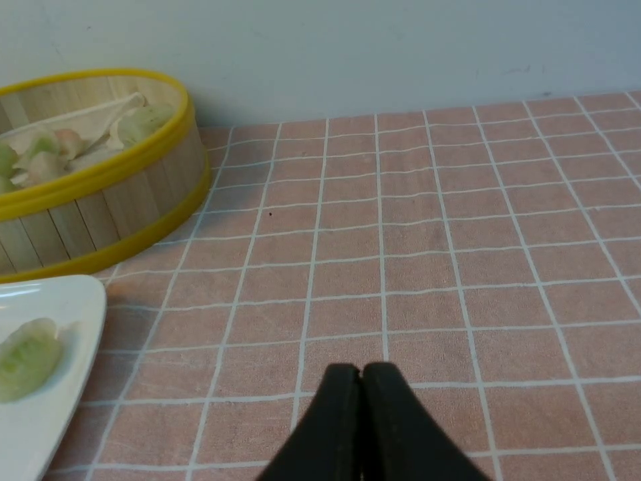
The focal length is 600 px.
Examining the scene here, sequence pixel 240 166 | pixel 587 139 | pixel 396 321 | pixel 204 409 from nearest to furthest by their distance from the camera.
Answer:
pixel 204 409 → pixel 396 321 → pixel 587 139 → pixel 240 166

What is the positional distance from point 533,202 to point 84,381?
1.042 ft

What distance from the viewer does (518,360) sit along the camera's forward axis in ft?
1.035

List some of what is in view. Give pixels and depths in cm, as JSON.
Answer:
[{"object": "plate", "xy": [0, 427], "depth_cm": 32.1}]

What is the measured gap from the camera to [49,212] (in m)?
0.408

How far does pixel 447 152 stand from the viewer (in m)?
0.518

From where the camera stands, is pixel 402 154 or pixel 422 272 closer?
pixel 422 272

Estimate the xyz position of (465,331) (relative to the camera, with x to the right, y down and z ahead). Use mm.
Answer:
(82, 51, 339)

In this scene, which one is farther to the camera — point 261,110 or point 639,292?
point 261,110

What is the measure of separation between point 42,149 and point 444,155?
13.49 inches

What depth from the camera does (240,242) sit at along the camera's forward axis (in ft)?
1.468

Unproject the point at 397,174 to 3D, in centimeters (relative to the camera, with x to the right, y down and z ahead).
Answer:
(6.4, -5.5, 50.0)

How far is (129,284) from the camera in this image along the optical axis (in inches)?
16.45

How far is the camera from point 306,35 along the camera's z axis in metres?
0.565

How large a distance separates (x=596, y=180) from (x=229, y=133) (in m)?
0.345

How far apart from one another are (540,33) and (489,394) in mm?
381

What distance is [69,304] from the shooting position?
38.5cm

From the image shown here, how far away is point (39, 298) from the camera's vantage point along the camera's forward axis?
0.394m
